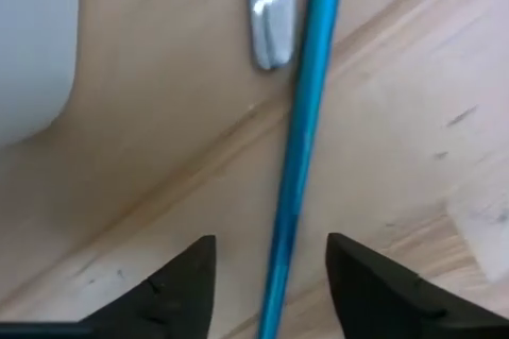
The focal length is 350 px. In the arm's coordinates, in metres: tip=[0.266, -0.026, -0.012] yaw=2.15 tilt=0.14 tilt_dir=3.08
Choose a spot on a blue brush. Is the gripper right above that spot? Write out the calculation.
Blue brush: pixel (297, 175)
Where the gripper would land: (272, 248)
Error right in the picture ≈ 0.007 m
Error up in the picture ≈ 0.023 m
Picture right, in the arm's axes = (cos(yaw), sin(yaw)) = (cos(2.15), sin(2.15)) = (-0.547, 0.837)
Picture up, in the arm's axes = (-sin(yaw), cos(yaw)) = (-0.837, -0.547)
Move = error right × picture right + error up × picture up = 0.007 × (-0.547, 0.837) + 0.023 × (-0.837, -0.547) = (-0.023, -0.007) m
Goal = tip + move = (0.266, -0.026) + (-0.023, -0.007) = (0.243, -0.033) m
Length of the move = √((-0.023)² + (-0.007)²) = 0.024 m
Lined up (within 0.02 m)? 0.024 ≥ 0.02, so no
